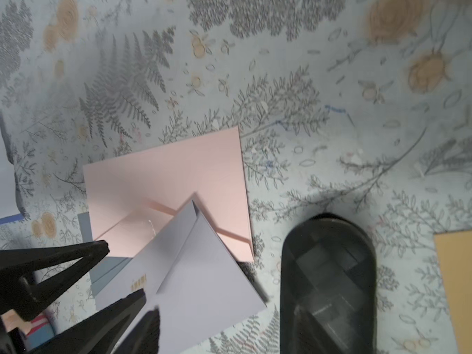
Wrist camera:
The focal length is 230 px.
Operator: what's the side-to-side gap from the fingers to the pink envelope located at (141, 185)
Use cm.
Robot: left: 9.6 cm
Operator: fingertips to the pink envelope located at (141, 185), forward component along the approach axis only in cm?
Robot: around 16.8 cm
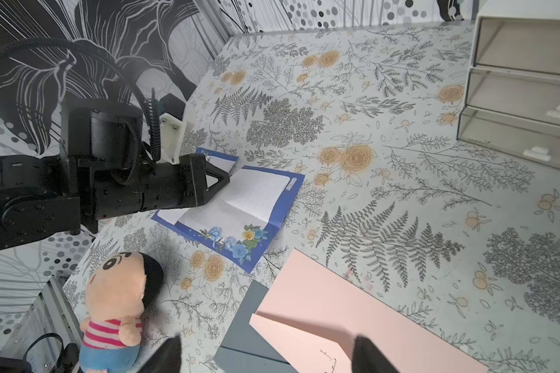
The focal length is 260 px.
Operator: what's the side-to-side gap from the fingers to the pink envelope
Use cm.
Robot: right: 5.4 cm
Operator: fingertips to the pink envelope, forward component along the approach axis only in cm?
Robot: around 16.3 cm
